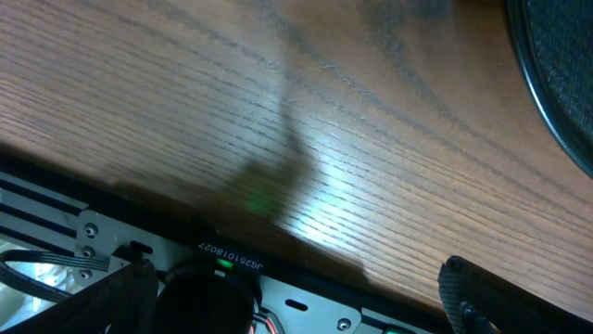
the spot at pixel (x=541, y=174) vs the spot at pixel (x=537, y=48) depth delta:
0.027 metres
the spot at pixel (x=485, y=141) distance from lens:
0.180 metres
distance between the spot at pixel (x=537, y=48) and the spot at pixel (x=397, y=96):
0.074 metres
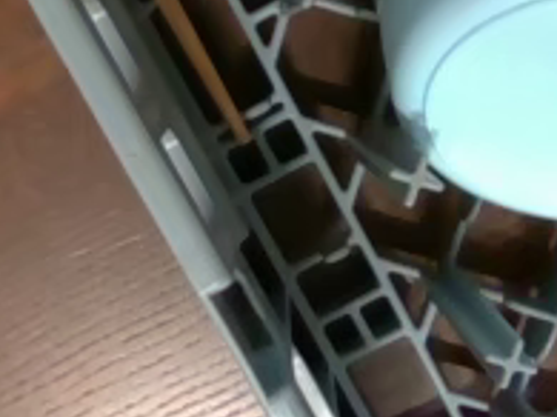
the spot at pixel (x=264, y=347) distance from lens:
0.234 metres
distance between the spot at pixel (x=524, y=138) and the spot at pixel (x=472, y=118):
0.014 metres
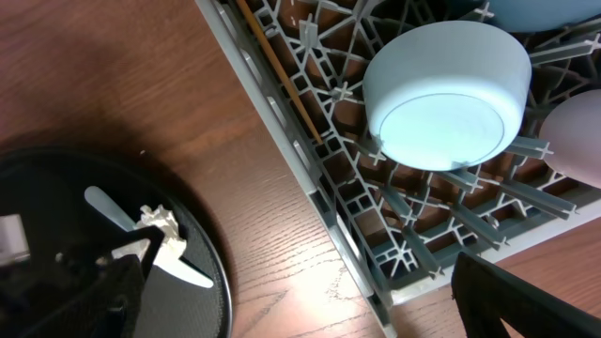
the spot at pixel (x=198, y=203) distance from lens:
0.338 metres
distance between the spot at pixel (x=269, y=196) and the spot at pixel (x=481, y=214):
0.217 metres
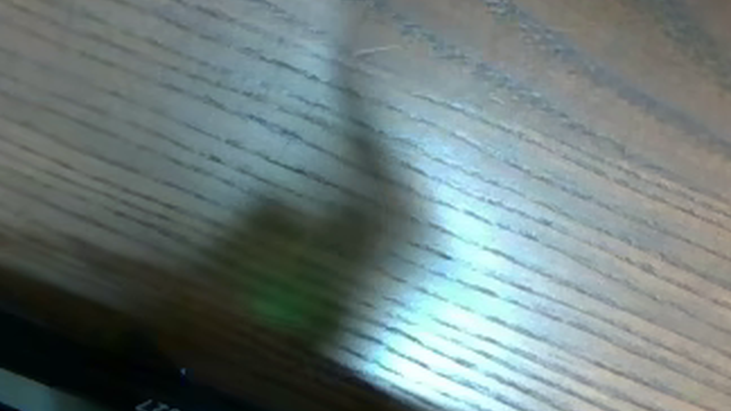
the spot at pixel (x=716, y=134) distance from lens:
0.180 metres
distance between the spot at pixel (x=506, y=195) and the spot at pixel (x=355, y=215):
0.041 metres
